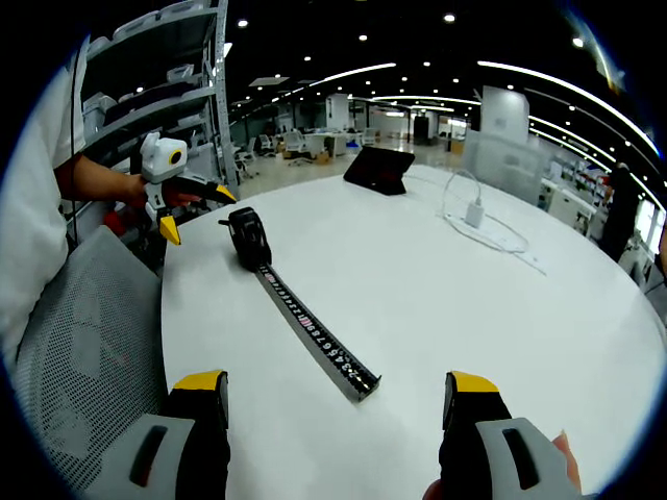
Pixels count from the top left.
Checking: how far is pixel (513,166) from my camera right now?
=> I'd estimate 0.742 metres.
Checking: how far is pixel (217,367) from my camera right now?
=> I'd estimate 0.188 metres.
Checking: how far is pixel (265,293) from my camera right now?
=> I'd estimate 0.279 metres.
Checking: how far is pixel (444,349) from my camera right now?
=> I'd estimate 0.198 metres.
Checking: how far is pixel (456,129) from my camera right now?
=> I'd estimate 4.321 metres.
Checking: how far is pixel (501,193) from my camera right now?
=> I'd estimate 0.638 metres.
